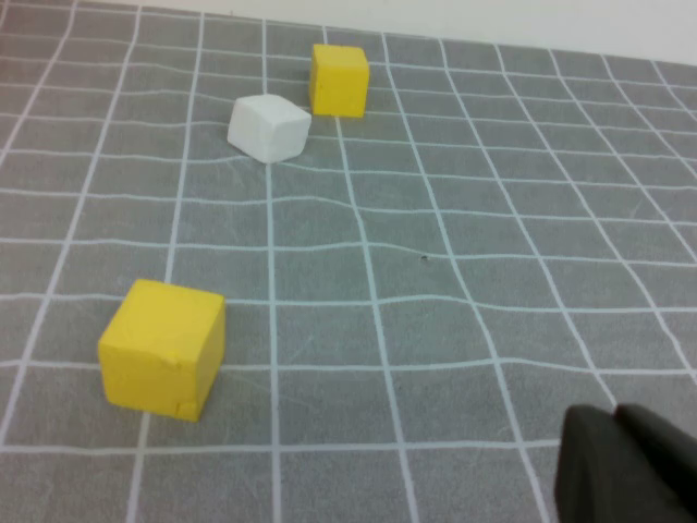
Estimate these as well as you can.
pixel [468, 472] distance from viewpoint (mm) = 239
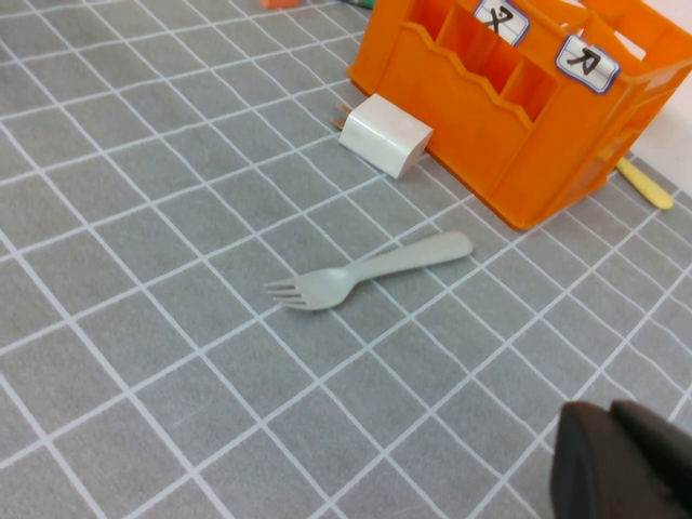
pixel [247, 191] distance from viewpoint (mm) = 391
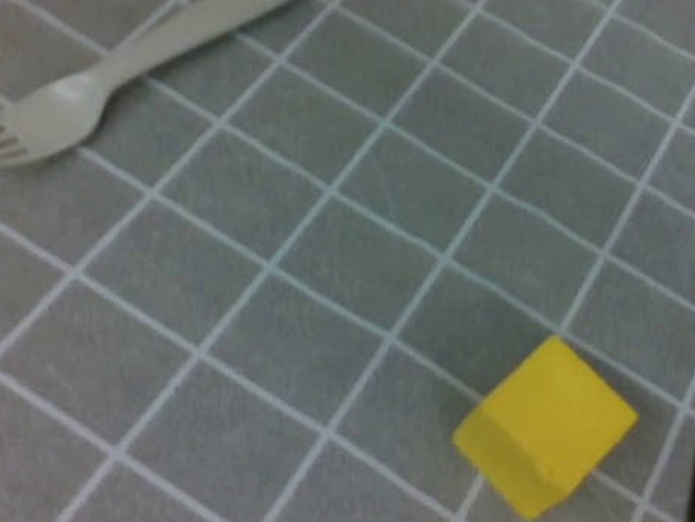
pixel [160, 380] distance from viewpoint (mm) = 274
